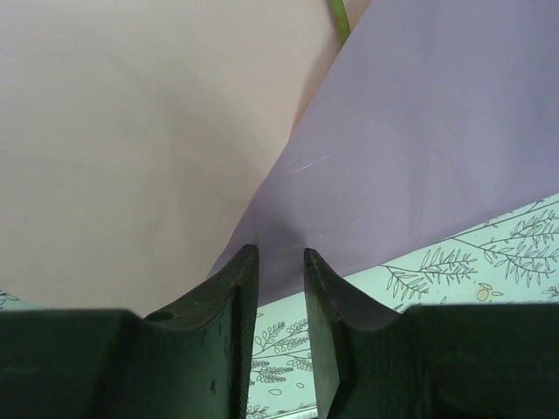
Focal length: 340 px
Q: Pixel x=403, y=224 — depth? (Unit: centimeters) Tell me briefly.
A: Pixel x=403, y=224 sits 16.4 centimeters from the camera.
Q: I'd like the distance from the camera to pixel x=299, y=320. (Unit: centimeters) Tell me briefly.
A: From the lens, pixel x=299, y=320 is about 16.6 centimeters away.
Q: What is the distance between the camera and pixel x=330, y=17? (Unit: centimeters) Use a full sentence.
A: As far as I can tell, pixel x=330, y=17 is 13.4 centimeters from the camera.
